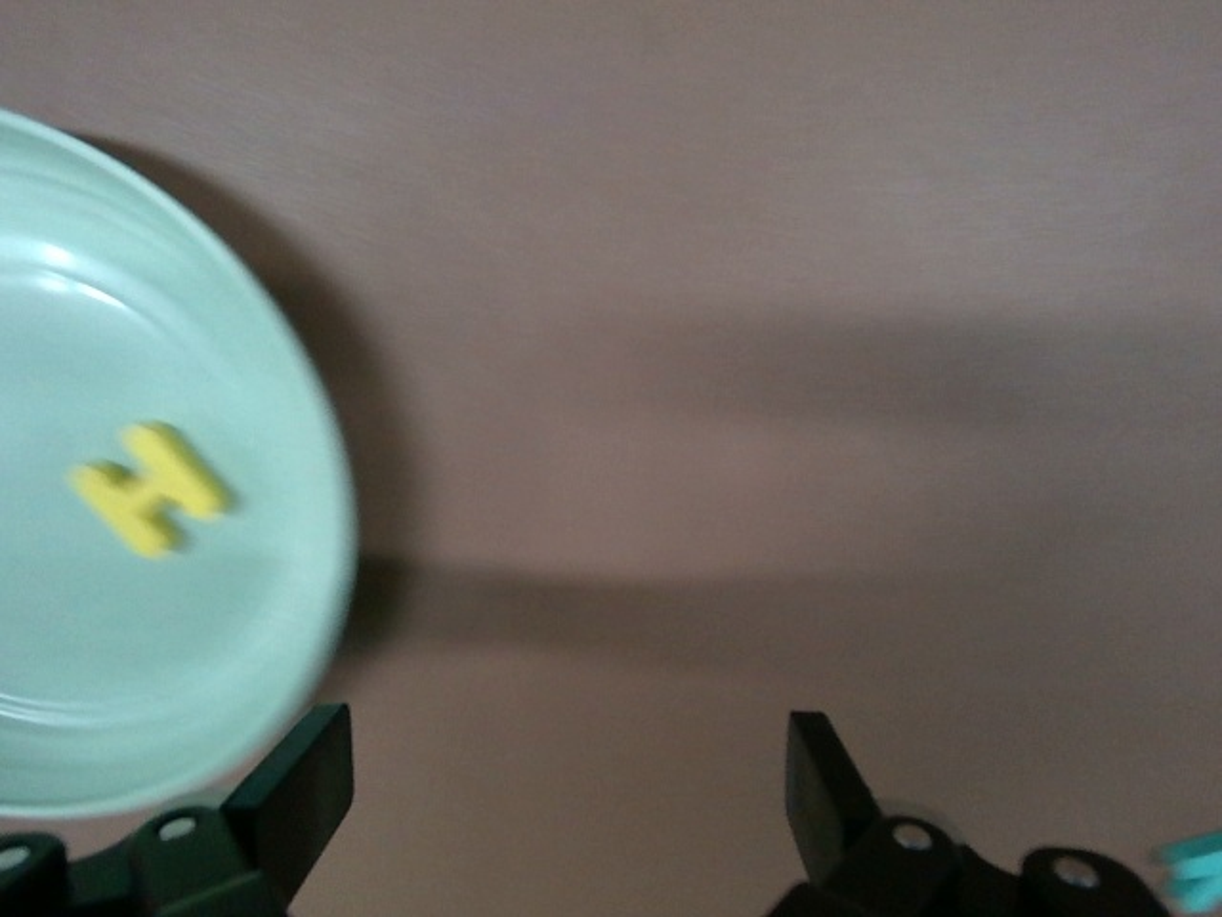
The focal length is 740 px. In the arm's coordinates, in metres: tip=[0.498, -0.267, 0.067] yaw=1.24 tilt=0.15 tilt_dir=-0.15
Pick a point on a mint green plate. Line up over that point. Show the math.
Mint green plate: at (149, 669)
Going straight down, the gripper lands at: (577, 607)
Gap right in the picture ≈ -0.136 m
Gap up in the picture ≈ -0.015 m
Picture right, in the arm's axes = (cos(yaw), sin(yaw)) = (cos(1.24), sin(1.24)) = (0.325, 0.946)
Picture up, in the arm's axes = (-sin(yaw), cos(yaw)) = (-0.946, 0.325)
Move = gap right * picture right + gap up * picture up = -0.136 * (0.325, 0.946) + (-0.015) * (-0.946, 0.325) = (-0.030, -0.134) m
Target = tip + move = (0.498, -0.267) + (-0.030, -0.134) = (0.468, -0.401) m
Distance to move = sqrt((-0.030)^2 + (-0.134)^2) = 0.137 m
Lined up already (within 0.02 m)? 0.137 >= 0.02, so no
